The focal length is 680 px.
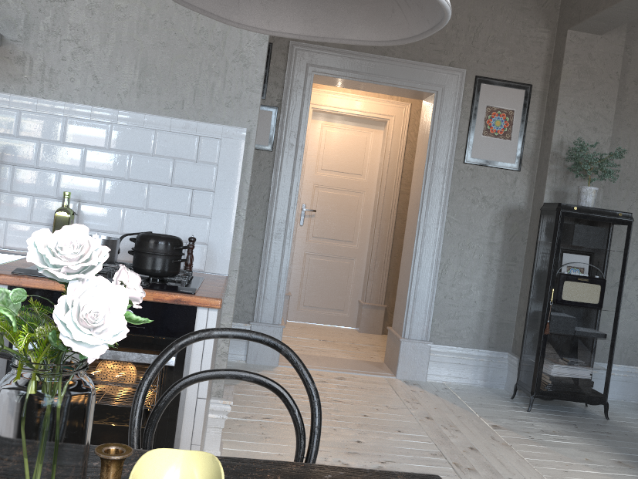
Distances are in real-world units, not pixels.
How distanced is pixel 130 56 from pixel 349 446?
219 cm

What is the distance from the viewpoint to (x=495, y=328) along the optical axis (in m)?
5.31

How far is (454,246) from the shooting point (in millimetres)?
5244

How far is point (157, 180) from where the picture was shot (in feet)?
9.90

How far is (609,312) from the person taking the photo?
4746 millimetres

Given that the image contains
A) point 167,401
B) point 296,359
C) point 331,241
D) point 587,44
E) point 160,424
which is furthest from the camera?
point 331,241

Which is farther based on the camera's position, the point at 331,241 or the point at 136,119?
the point at 331,241

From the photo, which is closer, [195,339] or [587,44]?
[195,339]

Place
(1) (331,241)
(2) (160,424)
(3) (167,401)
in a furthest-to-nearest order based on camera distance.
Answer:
(1) (331,241) → (2) (160,424) → (3) (167,401)

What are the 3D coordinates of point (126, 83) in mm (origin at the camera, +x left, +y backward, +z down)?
(849, -3024, -687)

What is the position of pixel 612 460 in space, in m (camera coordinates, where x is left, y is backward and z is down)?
(-1.68, -3.87, 1.26)

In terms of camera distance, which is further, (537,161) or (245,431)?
(537,161)

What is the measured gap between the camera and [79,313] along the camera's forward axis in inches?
34.0

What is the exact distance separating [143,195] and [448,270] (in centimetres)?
288

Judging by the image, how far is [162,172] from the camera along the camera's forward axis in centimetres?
302

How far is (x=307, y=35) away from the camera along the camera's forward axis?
1.02 m

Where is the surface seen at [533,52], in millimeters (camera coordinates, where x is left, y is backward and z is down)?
(-1655, -5215, -1447)

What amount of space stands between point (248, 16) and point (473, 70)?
447 centimetres

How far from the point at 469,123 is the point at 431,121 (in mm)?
292

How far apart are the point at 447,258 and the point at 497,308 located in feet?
1.86

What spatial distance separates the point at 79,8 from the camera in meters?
2.99

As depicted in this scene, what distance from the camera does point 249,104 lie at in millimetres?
3081

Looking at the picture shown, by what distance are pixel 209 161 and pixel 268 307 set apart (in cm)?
224
